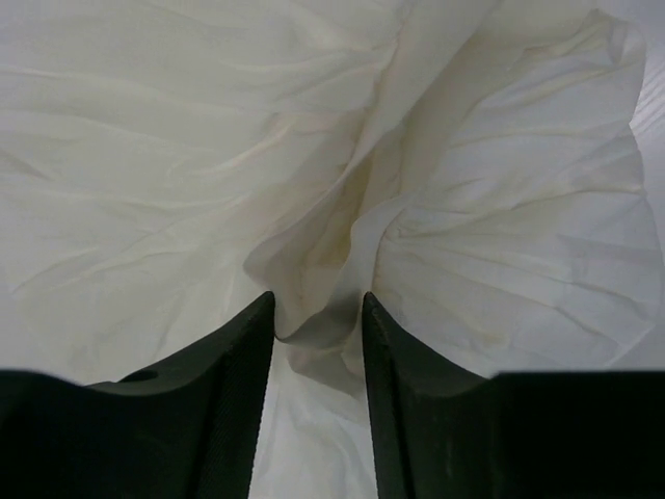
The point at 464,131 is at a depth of 18.8 centimeters.
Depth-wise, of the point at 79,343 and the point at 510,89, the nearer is the point at 510,89.
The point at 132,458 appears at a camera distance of 5.1 centimeters.
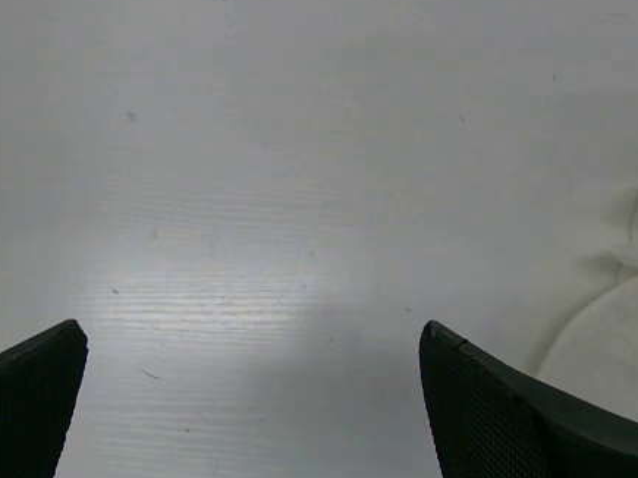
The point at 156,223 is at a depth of 36.7 centimeters.
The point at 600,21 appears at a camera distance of 39.3 centimeters.
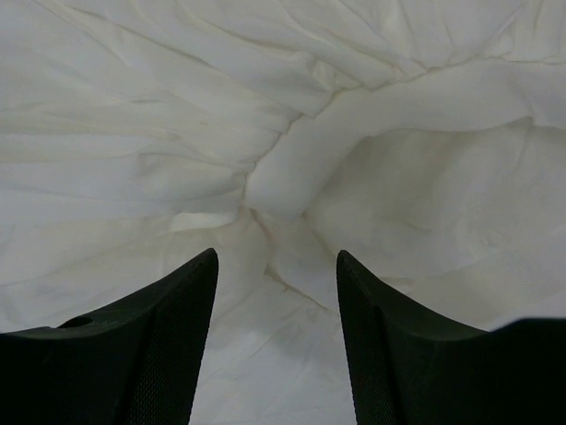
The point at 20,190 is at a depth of 18.4 centimeters.
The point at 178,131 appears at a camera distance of 18.3 centimeters.
